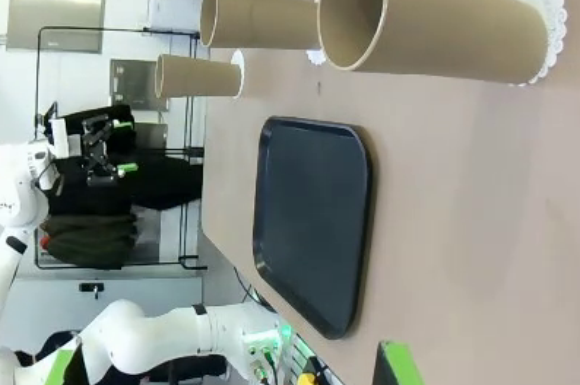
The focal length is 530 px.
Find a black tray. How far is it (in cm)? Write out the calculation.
Location: (313, 164)
Endpoints: (303, 316), (319, 123)
Span in the image = √((319 − 303)² + (316 − 123)²) = 194 px
Physical span ≈ 26.5 cm
Depth = focal length × physical span / span in the image = 530 × 26.5 / 194 = 72.4 cm
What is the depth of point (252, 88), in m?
0.944
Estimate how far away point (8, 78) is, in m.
4.010
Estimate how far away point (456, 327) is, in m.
0.428
